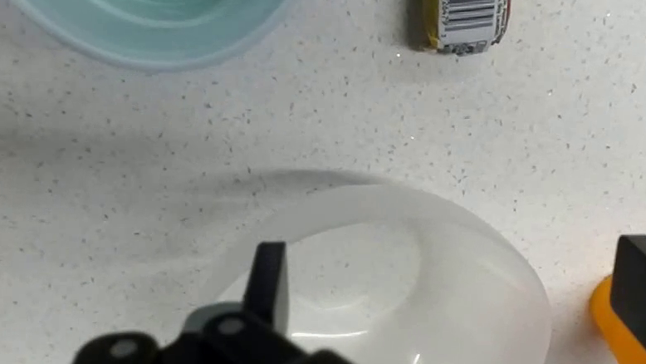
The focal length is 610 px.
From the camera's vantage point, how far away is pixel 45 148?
12.94 inches

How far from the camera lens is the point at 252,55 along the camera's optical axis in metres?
0.32

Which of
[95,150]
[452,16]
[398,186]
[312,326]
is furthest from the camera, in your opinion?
[312,326]

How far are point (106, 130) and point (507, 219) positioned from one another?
0.25 metres

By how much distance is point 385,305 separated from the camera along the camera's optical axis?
410 mm

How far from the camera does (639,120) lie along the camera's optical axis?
36.7 cm

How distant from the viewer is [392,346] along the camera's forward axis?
414 mm

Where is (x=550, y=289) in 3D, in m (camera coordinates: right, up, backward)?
(0.164, -0.077, -0.431)

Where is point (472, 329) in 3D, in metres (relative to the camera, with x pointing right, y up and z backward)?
(0.093, -0.092, -0.374)

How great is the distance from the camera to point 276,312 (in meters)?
0.13

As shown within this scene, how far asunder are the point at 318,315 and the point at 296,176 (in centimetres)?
10.6

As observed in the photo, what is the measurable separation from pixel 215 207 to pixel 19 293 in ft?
0.44

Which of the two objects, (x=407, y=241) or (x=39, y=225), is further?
(x=407, y=241)

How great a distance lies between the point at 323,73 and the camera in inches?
12.90

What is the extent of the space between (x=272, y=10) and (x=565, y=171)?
0.24 m

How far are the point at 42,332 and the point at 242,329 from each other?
0.33m

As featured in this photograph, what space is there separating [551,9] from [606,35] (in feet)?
0.12

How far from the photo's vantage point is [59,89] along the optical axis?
31.4cm

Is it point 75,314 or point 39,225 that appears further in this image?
point 75,314

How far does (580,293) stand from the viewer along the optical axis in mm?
435

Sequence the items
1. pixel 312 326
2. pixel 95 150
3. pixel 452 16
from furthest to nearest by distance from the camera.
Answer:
pixel 312 326 > pixel 95 150 > pixel 452 16

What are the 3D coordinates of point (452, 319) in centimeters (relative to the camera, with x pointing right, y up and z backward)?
(8.3, -8.8, -38.7)

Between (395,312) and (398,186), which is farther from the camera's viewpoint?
(395,312)
